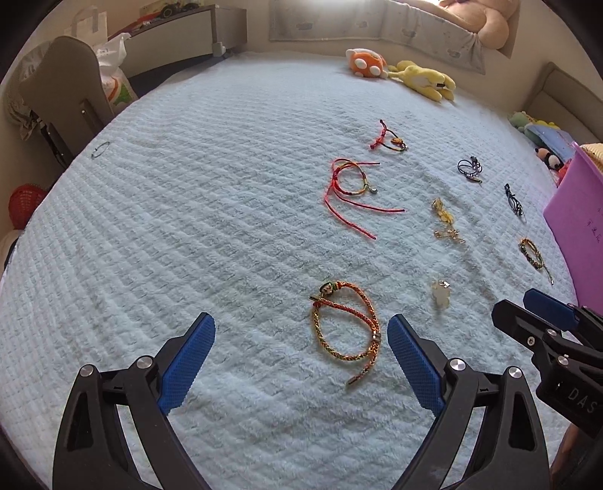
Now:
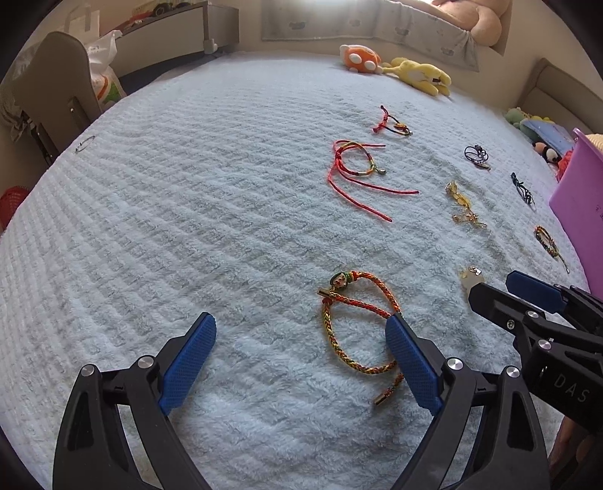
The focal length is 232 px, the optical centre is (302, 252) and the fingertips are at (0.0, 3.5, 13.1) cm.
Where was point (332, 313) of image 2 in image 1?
[320, 313]
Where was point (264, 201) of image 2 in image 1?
[270, 220]
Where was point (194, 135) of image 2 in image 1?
[207, 151]
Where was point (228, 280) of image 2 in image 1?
[241, 286]
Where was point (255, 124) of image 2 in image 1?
[263, 141]
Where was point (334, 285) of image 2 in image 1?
[322, 292]
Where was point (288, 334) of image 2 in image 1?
[286, 328]
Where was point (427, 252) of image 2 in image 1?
[404, 266]
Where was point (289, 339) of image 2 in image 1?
[287, 332]
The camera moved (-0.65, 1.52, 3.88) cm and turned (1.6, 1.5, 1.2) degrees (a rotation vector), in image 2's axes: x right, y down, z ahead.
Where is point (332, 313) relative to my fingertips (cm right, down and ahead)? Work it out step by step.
Same point in image 1: (320, 313)
Lens distortion: small
Corrected for the turn = (320, 313) rotated by (-1.6, -1.5, -1.2) degrees = (315, 320)
Parallax in x = 315 − 332 = -17 px
Pixels from centre = 315 − 302 = 13 px
Depth = (focal length × move right − pixels from centre × move ahead) ÷ parallax = (232 × (-0.65) − 13 × 3.88) ÷ (-17) = (-150.8 − 50.44) ÷ (-17) = -201.24 ÷ (-17) = 11.8 cm
Right of the camera = (x − centre x) × depth ÷ focal length = (332 − 302) × 11.8 ÷ 232 = 1.5 cm
Down from the camera = (y − centre y) × depth ÷ focal length = (313 − 252) × 11.8 ÷ 232 = 3.1 cm
From the fingertips = (right, down, depth) − fingertips = (1.5, 3.1, 11.8) − (0.0, 3.5, 13.1) = (1.5, -0.4, -1.3) cm
Would closing now pinch that exact spot? yes
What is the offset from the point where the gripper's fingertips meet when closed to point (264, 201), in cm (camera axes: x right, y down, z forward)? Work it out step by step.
Same point in image 1: (270, 220)
Lens distortion: small
Corrected for the turn = (270, 220) rotated by (-1.6, -1.5, -1.2) degrees = (263, 227)
Parallax in y = 227 − 201 = 26 px
Pixels from centre = 227 − 252 = -25 px
Depth = (focal length × move down − pixels from centre × move ahead) ÷ parallax = (232 × 1.52 − (-25) × 3.88) ÷ 26 = (352.64 − (-97)) ÷ 26 = 449.64 ÷ 26 = 17.3 cm
Right of the camera = (x − centre x) × depth ÷ focal length = (264 − 302) × 17.3 ÷ 232 = -2.8 cm
Down from the camera = (y − centre y) × depth ÷ focal length = (201 − 252) × 17.3 ÷ 232 = -3.8 cm
From the fingertips = (right, down, depth) − fingertips = (-2.8, -3.8, 17.3) − (0.0, 3.5, 13.1) = (-2.8, -7.3, 4.2) cm
Would closing now pinch that exact spot? no
